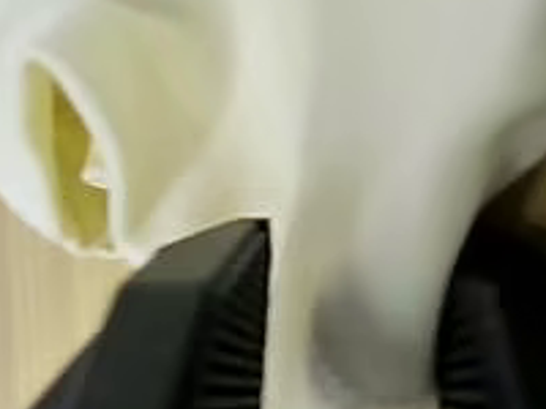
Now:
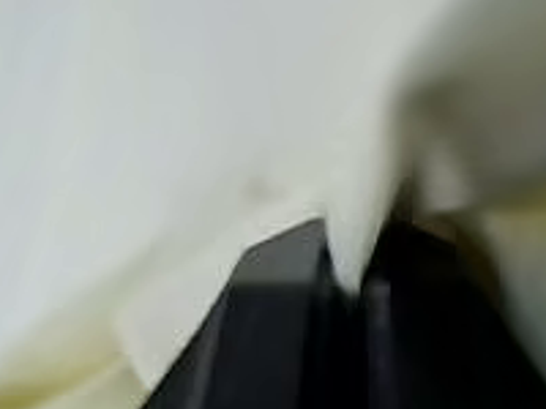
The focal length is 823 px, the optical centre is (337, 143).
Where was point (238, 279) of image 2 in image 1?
on the gripper
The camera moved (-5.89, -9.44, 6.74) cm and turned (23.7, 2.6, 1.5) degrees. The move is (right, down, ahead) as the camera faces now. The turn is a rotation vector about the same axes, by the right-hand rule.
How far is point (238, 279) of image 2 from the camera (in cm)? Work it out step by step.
Match in image 1: it moves with the camera, so can't triangulate
Estimated depth ≈ 7.8 cm
